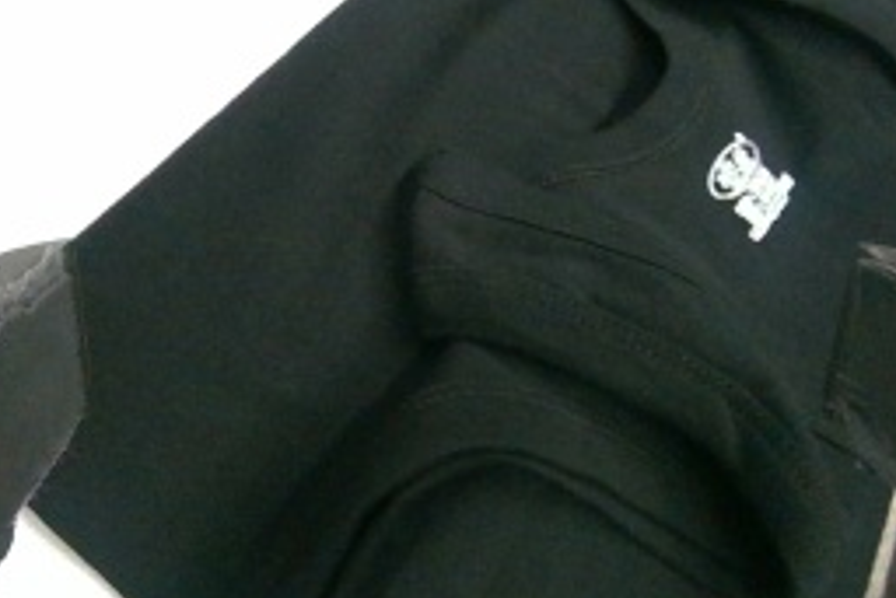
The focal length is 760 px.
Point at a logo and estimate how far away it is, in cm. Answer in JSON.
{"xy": [747, 187], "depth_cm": 21.9}
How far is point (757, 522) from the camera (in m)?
0.172
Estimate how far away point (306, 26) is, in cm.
23.2
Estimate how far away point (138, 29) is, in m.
0.218
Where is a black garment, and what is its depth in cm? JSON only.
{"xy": [456, 347], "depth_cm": 17.9}
